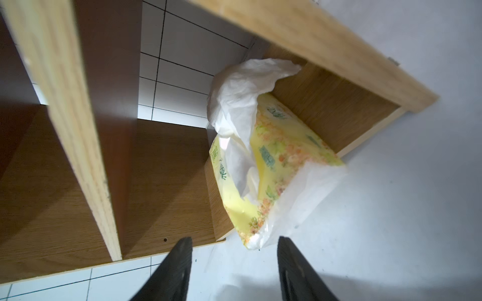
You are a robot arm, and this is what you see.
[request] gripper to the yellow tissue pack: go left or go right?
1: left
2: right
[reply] 2
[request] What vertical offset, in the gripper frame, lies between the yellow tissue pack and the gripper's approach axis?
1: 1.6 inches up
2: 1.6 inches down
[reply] 1
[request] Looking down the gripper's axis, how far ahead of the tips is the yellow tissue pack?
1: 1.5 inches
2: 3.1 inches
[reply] 1
